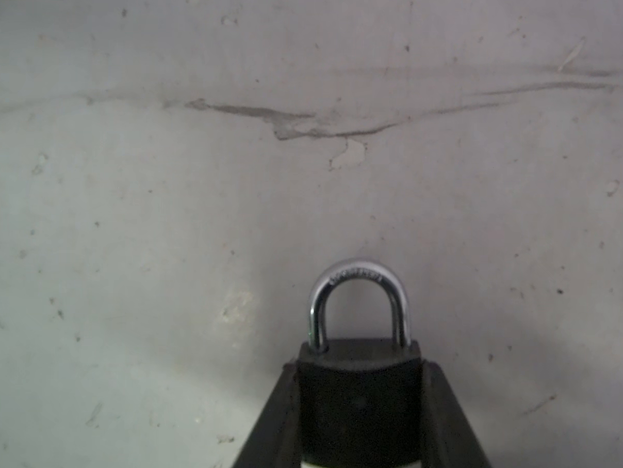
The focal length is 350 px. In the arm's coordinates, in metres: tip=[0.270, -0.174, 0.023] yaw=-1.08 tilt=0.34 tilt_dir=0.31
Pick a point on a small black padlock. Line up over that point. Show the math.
Small black padlock: pixel (360, 411)
Spot straight below the gripper: (360, 390)
Gap right in the picture ~ -0.001 m
Gap up in the picture ~ 0.003 m
Picture right, in the arm's axes = (cos(yaw), sin(yaw)) = (cos(-1.08), sin(-1.08)) = (0.471, -0.882)
Picture up, in the arm's axes = (-sin(yaw), cos(yaw)) = (0.882, 0.471)
Move = gap right * picture right + gap up * picture up = -0.001 * (0.471, -0.882) + 0.003 * (0.882, 0.471) = (0.002, 0.002) m
Goal = tip + move = (0.270, -0.174) + (0.002, 0.002) = (0.272, -0.172) m
Distance to move = sqrt(0.002**2 + 0.002**2) = 0.003 m
Lined up to begin with (within 0.02 m)? 0.003 < 0.02, so yes
